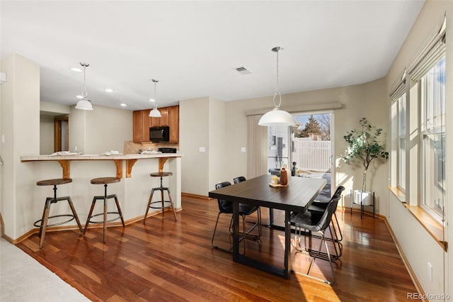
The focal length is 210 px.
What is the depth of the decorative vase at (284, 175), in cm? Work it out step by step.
Endpoints: (283, 166), (284, 185)
Physical size ≈ 25.1 cm
Size in the image = √((284 − 283)² + (185 − 166)²) = 19 px
Distance = focal length × physical size ÷ size in the image = 210 × 25.1 ÷ 19 = 277.4 cm
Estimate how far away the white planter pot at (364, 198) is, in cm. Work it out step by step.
Endpoints: (353, 197), (373, 197)
Physical size ≈ 36.1 cm
Size in the image = 373 − 353 = 20 px
Distance = focal length × physical size ÷ size in the image = 210 × 36.1 ÷ 20 = 379.1 cm
